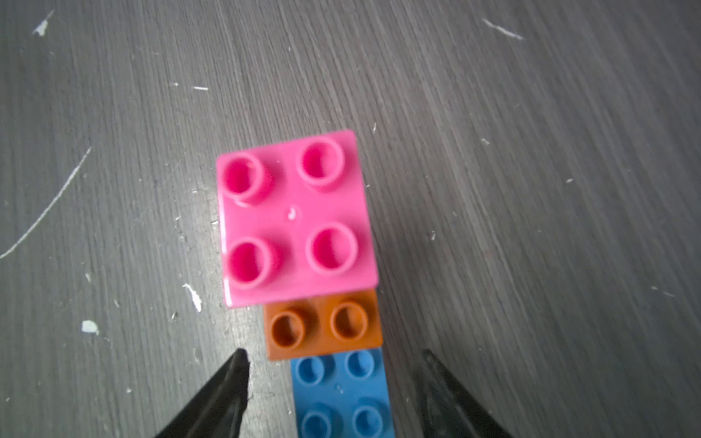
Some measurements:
What about the orange brick at [317, 326], within 80 millimeters of the jaw tips?
Answer: yes
Measure the gap from the fingertips to the blue studded plastic brick at [339, 384].
Answer: 19 millimeters
